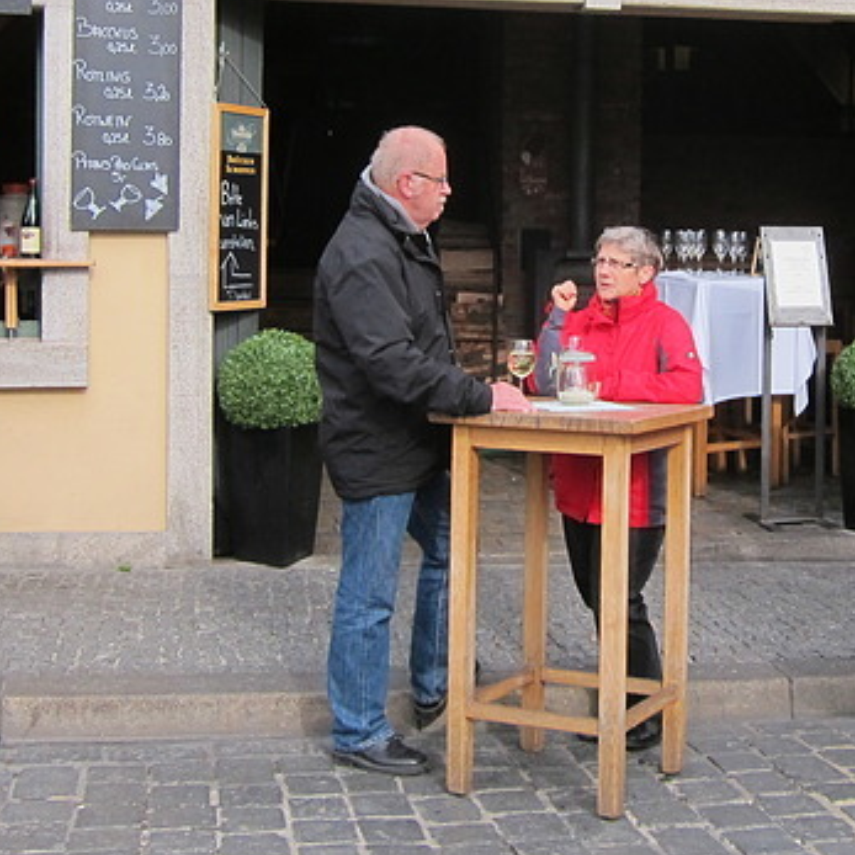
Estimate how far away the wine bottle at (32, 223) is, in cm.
745.7
